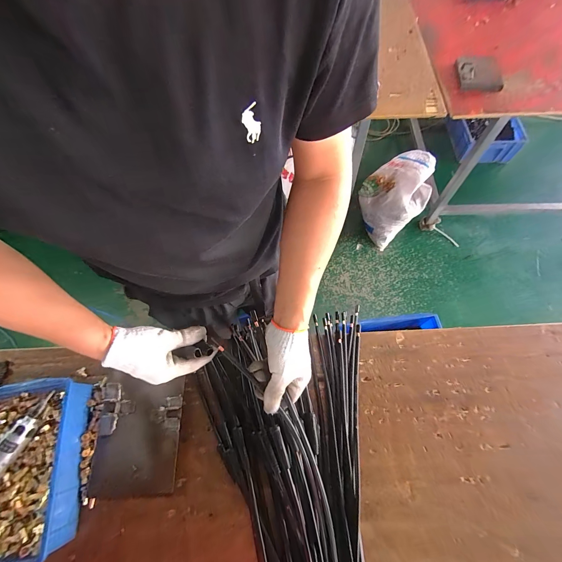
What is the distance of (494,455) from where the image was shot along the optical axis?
526mm

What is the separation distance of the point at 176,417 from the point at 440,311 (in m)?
1.365

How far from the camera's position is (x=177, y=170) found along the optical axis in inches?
9.20

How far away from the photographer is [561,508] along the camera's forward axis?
1.605 ft

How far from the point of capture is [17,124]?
7.14 inches

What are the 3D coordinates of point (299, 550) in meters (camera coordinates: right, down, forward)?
(0.032, 0.454, 0.454)

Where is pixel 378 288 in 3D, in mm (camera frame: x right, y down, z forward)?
(545, 41, 1509)

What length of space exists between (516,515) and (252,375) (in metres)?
0.547

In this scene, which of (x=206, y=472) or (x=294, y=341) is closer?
(x=294, y=341)

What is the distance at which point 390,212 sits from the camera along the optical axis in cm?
146.2

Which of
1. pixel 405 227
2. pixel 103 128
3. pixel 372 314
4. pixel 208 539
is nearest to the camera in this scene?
pixel 103 128

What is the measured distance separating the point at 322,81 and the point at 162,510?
0.732 metres

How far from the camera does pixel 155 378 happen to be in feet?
1.336

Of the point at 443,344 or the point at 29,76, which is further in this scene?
the point at 443,344

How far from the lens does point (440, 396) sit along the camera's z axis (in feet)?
1.892

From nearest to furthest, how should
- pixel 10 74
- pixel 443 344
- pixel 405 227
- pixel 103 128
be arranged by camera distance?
pixel 10 74, pixel 103 128, pixel 443 344, pixel 405 227

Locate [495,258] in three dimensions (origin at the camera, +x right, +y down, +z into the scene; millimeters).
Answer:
(1227, -128, 1542)

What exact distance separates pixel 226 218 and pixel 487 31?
5.357 feet

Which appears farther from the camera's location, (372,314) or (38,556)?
(372,314)

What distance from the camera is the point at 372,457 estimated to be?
53.9 cm

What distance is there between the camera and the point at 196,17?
6.69 inches

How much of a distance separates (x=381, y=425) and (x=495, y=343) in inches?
13.09

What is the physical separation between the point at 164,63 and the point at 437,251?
1738 mm
